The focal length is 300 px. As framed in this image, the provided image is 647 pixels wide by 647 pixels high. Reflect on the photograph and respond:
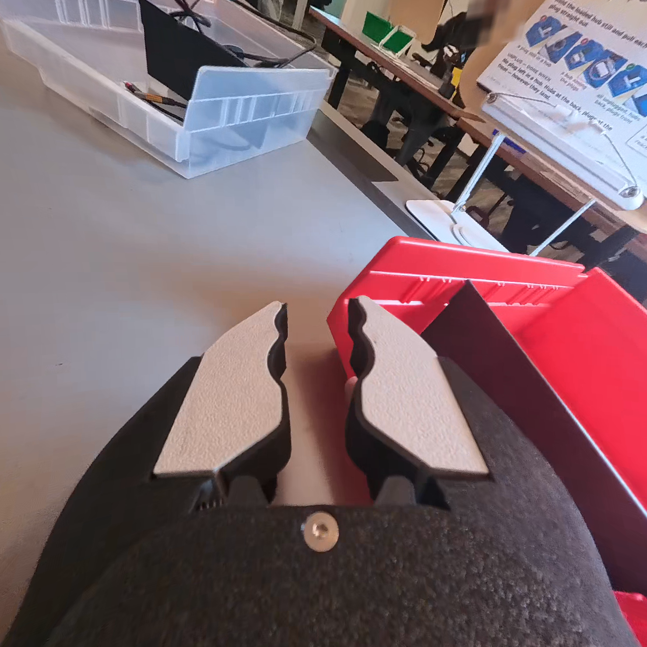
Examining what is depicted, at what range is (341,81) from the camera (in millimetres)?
2175

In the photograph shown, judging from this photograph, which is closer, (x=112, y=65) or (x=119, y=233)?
(x=119, y=233)

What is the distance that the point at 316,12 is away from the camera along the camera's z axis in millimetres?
1762

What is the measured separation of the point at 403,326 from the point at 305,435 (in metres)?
0.117

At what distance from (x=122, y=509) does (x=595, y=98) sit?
0.520 metres

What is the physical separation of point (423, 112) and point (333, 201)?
5.164 feet

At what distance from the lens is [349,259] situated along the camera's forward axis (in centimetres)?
33.2

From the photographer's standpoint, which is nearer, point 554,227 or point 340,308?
point 340,308

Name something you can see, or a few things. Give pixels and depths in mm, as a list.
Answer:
- red plastic bin (598, 337): 303 mm
- grey table (120, 256): 220 mm

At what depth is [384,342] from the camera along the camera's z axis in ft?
0.328

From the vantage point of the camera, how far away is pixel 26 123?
267mm

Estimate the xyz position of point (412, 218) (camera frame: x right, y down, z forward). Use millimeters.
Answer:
(139, -163, 463)

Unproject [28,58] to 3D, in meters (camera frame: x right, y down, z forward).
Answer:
(-0.276, -0.248, 0.276)

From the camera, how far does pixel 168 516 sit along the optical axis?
5.5 cm

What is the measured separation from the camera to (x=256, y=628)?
1.57 inches

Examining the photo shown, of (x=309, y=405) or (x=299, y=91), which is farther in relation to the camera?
(x=299, y=91)

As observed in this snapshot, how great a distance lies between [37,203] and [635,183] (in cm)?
54.6

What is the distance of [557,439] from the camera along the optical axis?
0.593ft
